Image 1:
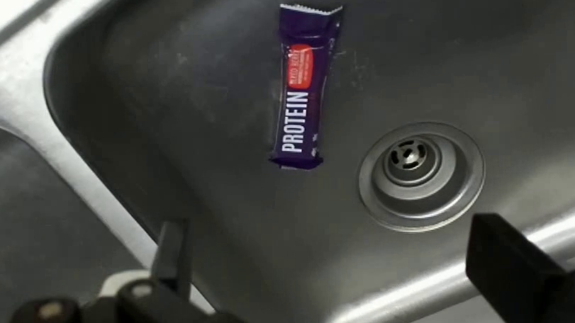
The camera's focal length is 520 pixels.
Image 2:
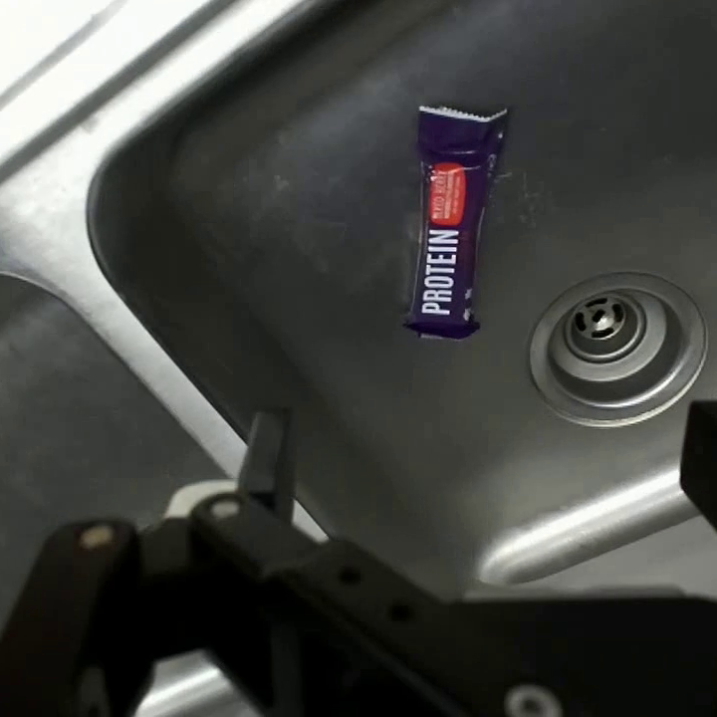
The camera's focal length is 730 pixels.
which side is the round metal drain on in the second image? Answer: right
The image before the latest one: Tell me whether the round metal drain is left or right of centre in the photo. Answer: right
